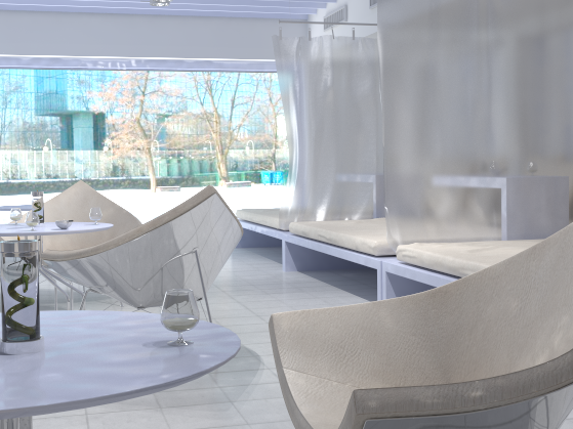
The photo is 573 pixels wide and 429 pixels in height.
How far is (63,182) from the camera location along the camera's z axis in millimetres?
11211

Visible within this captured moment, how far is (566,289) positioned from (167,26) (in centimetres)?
821

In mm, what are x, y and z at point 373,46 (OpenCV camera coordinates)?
(703, -1356, 7291)

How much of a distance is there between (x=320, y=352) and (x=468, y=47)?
334cm

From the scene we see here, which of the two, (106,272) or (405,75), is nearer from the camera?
(106,272)

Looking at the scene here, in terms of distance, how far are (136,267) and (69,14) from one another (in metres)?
6.14

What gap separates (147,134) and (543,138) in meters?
6.97

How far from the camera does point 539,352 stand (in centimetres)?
194

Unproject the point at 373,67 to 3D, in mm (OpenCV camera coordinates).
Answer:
(701, -1188, 7280)

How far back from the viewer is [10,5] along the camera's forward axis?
30.3ft

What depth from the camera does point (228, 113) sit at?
1168 centimetres

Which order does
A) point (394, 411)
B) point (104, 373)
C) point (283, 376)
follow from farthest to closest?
point (283, 376)
point (394, 411)
point (104, 373)

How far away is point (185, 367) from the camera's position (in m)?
1.40

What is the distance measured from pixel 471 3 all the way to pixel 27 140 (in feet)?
23.9

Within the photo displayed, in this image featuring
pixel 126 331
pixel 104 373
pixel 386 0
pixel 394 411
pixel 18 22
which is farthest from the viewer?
pixel 18 22

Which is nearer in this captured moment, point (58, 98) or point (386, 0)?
point (386, 0)

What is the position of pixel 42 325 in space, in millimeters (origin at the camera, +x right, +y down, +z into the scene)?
(-477, 216, 1794)

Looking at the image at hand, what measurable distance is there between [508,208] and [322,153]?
2300mm

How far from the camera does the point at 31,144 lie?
11.1 metres

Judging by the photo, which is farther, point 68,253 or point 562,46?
point 562,46

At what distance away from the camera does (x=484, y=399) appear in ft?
4.89

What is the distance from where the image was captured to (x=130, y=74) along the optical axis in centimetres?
1135

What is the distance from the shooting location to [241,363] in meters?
3.87
